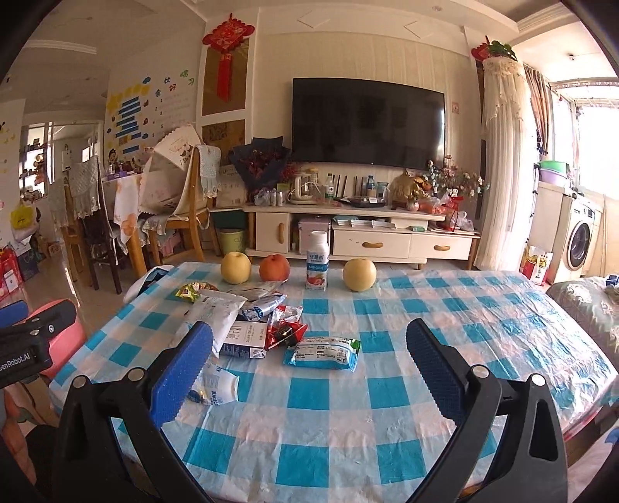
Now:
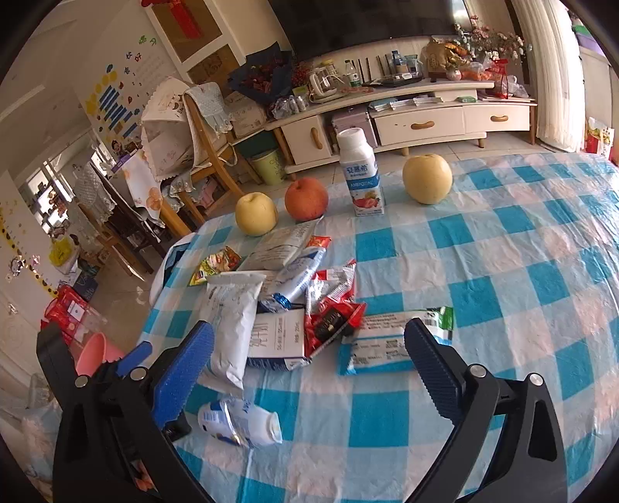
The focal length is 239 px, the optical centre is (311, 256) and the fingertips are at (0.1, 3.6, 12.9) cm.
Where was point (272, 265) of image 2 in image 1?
[249, 297]
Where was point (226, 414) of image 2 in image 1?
[200, 373]
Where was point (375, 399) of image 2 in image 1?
[306, 382]
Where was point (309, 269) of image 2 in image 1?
[277, 301]
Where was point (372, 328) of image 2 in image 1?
[308, 341]
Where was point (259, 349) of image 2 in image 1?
[233, 339]
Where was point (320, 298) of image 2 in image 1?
[279, 319]
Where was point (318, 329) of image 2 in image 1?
[276, 334]
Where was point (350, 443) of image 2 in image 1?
[288, 405]
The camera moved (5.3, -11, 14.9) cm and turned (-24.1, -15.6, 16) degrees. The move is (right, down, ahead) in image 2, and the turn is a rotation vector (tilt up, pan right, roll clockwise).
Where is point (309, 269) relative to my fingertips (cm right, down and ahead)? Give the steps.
Match in image 1: (277, 301)
Lens distortion: small
With the camera's turn undone = (277, 301) rotated by (24.1, 15.6, -16) degrees = (342, 198)
Disparity in y = 198 - 269 = -71 px
Pixels from centre = 198 - 256 = -58 px
Depth = (focal length * move down - pixels from centre * move ahead) / disparity = (239 * (-11) - (-58) * 14.9) / (-71) = (-2629 - (-864.2)) / (-71) = -1764.8 / (-71) = 24.9 cm
Right of the camera = (x - centre x) * depth / focal length = (309 - 311) * 24.9 / 239 = -0.2 cm
Down from the camera = (y - centre y) * depth / focal length = (269 - 256) * 24.9 / 239 = 1.4 cm
From the fingertips = (right, down, depth) - fingertips = (-0.2, 1.4, 24.9) - (0.1, 3.6, 12.9) = (-0.3, -2.2, 12.0) cm
Between the fingers? no
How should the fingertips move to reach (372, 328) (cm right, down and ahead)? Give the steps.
Match in image 1: (308, 341)
Lens distortion: small
With the camera's turn undone = (308, 341) rotated by (24.1, 15.6, -16) degrees = (383, 227)
Disparity in y = 227 - 328 = -101 px
Pixels from centre = 227 - 256 = -29 px
Depth = (focal length * move down - pixels from centre * move ahead) / disparity = (239 * (-11) - (-29) * 14.9) / (-101) = (-2629 - (-432.1)) / (-101) = -2196.9 / (-101) = 21.8 cm
Right of the camera ~ 5.9 cm
Down from the camera ~ 6.9 cm
From the fingertips = (right, down, depth) - fingertips = (5.9, 6.9, 21.8) - (0.1, 3.6, 12.9) = (5.8, 3.3, 8.9) cm
Between the fingers? no
